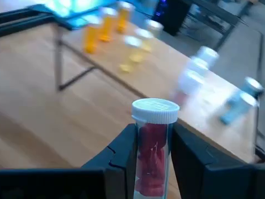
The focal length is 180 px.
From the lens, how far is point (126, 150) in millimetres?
71

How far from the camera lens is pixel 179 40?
8.770 ft

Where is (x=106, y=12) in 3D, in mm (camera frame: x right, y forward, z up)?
(-47, 328, 159)

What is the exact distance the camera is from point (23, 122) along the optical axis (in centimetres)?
36.4

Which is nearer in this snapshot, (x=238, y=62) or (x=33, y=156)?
(x=33, y=156)

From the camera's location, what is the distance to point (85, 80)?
1.594 feet

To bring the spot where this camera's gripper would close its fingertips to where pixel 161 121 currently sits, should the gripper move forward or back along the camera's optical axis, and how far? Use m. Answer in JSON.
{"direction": "back", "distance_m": 0.018}

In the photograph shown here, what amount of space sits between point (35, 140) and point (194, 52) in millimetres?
2590

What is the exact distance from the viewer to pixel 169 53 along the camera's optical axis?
0.416 metres

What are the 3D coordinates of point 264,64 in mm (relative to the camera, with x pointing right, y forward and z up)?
(2263, 2992, 603)

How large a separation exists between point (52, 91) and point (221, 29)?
2.986 m

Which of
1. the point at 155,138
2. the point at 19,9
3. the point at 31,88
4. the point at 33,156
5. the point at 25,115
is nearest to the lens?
the point at 155,138

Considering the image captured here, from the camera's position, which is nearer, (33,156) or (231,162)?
(231,162)

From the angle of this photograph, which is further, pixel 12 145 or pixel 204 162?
pixel 12 145

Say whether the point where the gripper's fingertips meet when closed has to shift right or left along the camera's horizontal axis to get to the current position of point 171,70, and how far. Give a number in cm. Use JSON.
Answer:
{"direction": "right", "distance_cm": 6.9}

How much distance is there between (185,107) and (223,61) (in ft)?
8.862

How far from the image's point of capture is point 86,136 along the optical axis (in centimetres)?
38.5

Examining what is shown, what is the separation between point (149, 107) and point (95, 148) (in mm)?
306

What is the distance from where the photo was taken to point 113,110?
44.8cm

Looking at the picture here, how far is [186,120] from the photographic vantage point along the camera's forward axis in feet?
0.973

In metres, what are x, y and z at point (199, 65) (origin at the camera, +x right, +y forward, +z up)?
(0.115, 0.305, 0.057)

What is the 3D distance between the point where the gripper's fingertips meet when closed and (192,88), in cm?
19.4

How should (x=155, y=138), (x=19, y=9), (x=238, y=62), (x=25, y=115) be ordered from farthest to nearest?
(x=238, y=62), (x=19, y=9), (x=25, y=115), (x=155, y=138)

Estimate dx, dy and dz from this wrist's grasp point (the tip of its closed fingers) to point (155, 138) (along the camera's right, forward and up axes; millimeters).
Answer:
(-2, -16, -1)

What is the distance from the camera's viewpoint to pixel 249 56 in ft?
9.993

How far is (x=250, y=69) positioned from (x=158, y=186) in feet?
10.631

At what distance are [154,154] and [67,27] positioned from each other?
0.626 m
